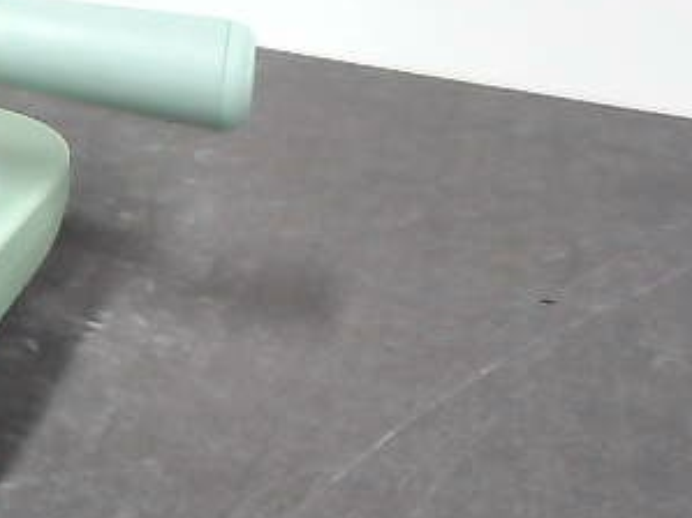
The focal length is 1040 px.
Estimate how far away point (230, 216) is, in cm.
48.6
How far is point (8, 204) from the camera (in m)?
0.34
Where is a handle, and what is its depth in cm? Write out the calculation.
Position in the image: (163, 65)
Edges: (106, 102), (121, 8)
Size in the image = √((121 − 106)² + (102 − 8)²) = 95 px
Physical size ≈ 2.8 cm
Depth = focal length × physical size ÷ size in the image = 1040 × 2.8 ÷ 95 = 30.7 cm
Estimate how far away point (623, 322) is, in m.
0.45
